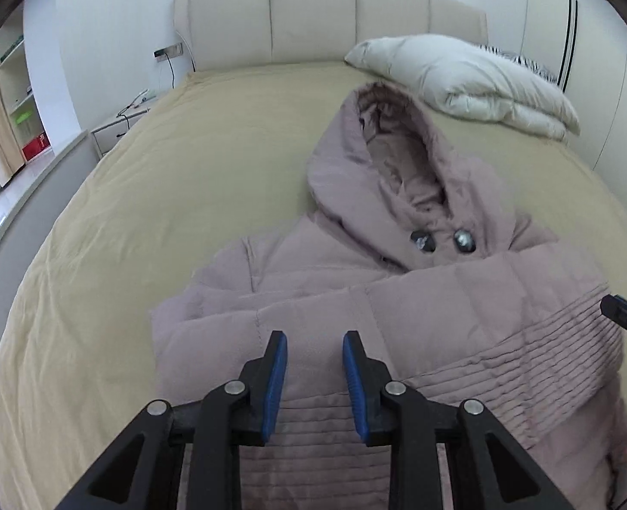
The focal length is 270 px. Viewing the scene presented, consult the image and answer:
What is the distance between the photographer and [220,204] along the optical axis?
32.6cm

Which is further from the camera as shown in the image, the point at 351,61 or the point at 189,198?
the point at 351,61

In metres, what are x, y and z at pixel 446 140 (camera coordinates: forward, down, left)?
(0.332, -0.172, -0.196)

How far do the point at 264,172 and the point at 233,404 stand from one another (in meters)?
0.355

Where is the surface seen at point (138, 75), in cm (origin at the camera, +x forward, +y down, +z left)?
(106.3, -111.4, 105.6)

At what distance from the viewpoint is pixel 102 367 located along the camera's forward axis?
0.565 ft

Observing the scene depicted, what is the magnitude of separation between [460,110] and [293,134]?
20.59 inches

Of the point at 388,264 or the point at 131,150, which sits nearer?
the point at 388,264

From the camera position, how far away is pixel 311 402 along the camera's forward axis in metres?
0.120

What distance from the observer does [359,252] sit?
0.733 ft

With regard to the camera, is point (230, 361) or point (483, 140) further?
point (483, 140)

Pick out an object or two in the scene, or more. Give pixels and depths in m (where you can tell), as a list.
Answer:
- tan bed cover (163,195): 0.346 m
- nightstand (120,131): 1.023 m
- folded white duvet (464,83): 0.555 m
- cream headboard (314,19)
- mauve hooded puffer coat (400,299)

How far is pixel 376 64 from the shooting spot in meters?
0.919

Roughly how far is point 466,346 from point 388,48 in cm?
114.6

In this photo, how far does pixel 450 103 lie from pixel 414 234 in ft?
2.119

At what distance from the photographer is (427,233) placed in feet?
0.797

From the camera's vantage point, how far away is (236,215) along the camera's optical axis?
1.020 feet

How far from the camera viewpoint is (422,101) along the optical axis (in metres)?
0.721
